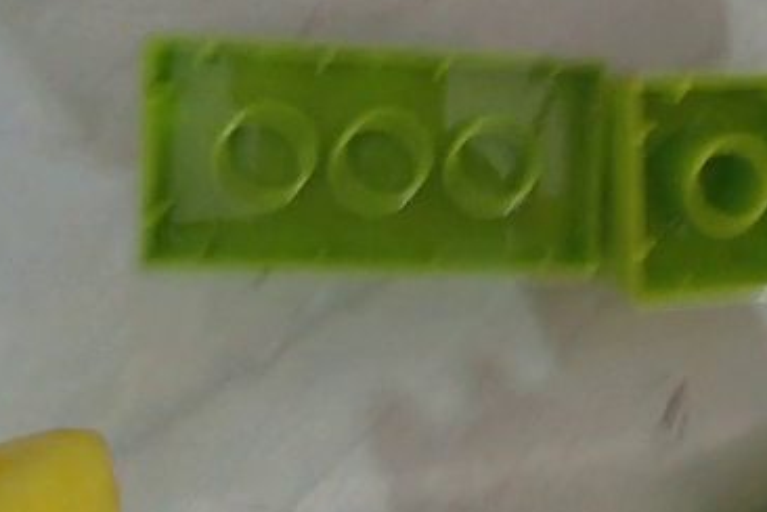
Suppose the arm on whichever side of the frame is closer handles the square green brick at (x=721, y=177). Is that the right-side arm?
Yes.
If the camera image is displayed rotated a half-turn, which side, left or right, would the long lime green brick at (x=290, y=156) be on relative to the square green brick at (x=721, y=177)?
Right.
